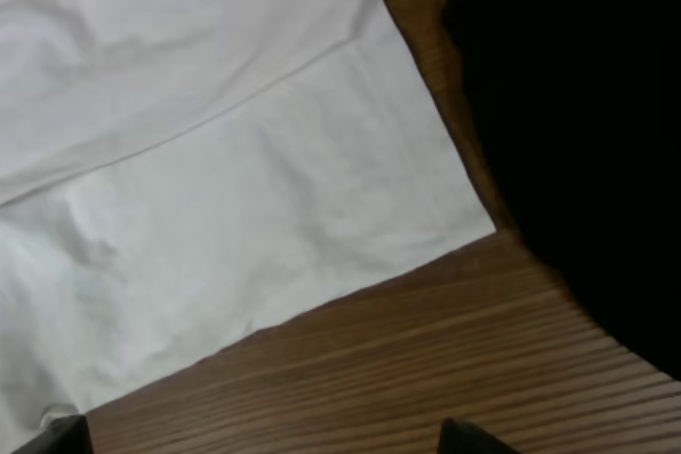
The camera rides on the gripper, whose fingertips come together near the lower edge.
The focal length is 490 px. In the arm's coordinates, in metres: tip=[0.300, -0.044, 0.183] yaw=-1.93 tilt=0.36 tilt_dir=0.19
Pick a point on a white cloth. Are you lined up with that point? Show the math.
White cloth: at (285, 192)
Going straight down, the gripper lands at: (340, 282)
Offset right in the picture ≈ -0.034 m
Offset up in the picture ≈ 0.051 m
Picture right, in the arm's axes = (cos(yaw), sin(yaw)) = (cos(-1.93), sin(-1.93)) = (-0.352, -0.936)
Picture up, in the arm's axes = (-sin(yaw), cos(yaw)) = (0.936, -0.352)
Move = offset right * picture right + offset up * picture up = -0.034 * (-0.352, -0.936) + 0.051 * (0.936, -0.352) = (0.060, 0.014) m
Goal = tip + move = (0.300, -0.044) + (0.060, 0.014) = (0.360, -0.030) m
Distance to move = sqrt(0.060^2 + 0.014^2) = 0.062 m
Lined up (within 0.02 m)? 0.062 >= 0.02, so no
